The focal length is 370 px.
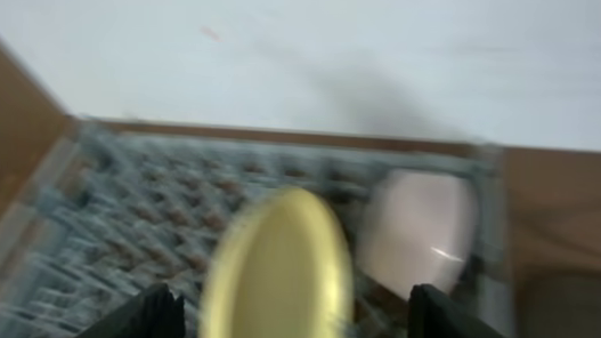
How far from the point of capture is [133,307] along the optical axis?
0.253 feet

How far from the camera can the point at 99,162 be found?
19.23 inches

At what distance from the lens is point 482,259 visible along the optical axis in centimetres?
29.7

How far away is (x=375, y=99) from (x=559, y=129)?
0.209 metres

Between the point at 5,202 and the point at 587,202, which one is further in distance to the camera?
the point at 5,202

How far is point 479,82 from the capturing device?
1.329 ft

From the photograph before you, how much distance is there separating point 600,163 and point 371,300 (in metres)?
0.315

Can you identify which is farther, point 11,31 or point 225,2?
point 11,31

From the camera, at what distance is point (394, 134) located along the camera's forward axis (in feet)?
1.621

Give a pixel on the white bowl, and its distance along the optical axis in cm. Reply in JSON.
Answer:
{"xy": [414, 232], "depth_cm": 29.4}

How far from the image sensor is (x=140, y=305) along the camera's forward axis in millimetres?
80

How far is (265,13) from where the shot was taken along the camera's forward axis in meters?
0.395

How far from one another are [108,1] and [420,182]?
1.307 feet

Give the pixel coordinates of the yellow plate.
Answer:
(278, 278)

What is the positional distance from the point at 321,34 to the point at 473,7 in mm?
148

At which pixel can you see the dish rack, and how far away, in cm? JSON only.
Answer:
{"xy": [90, 220], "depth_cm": 47.0}

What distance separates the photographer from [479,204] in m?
0.339

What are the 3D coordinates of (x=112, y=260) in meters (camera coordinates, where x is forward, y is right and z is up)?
(0.437, -0.228, -0.111)

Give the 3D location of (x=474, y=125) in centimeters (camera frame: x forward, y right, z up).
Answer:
(45.3, 20.9, 5.3)

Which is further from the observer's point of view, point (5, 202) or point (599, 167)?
point (5, 202)
